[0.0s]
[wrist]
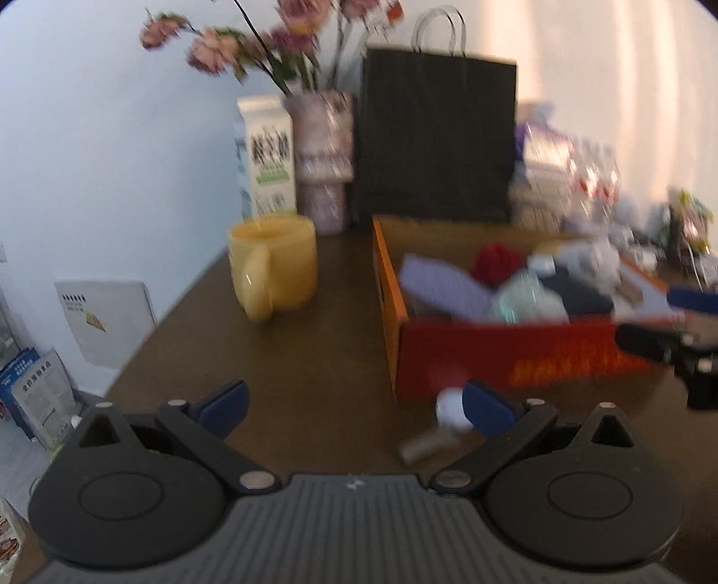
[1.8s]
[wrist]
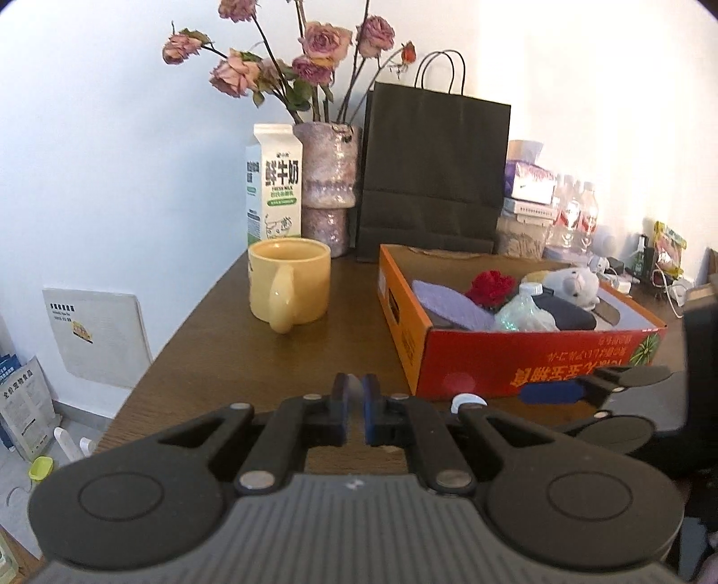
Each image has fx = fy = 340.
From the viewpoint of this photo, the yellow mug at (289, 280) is 324 mm away.
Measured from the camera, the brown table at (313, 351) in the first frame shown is 293 mm away.
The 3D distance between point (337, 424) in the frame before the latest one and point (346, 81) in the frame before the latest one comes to 583 mm.
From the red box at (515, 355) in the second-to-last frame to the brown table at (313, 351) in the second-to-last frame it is 169 mm.
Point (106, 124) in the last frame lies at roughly 564 mm from the camera.
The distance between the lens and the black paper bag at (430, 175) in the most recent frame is 553 mm.
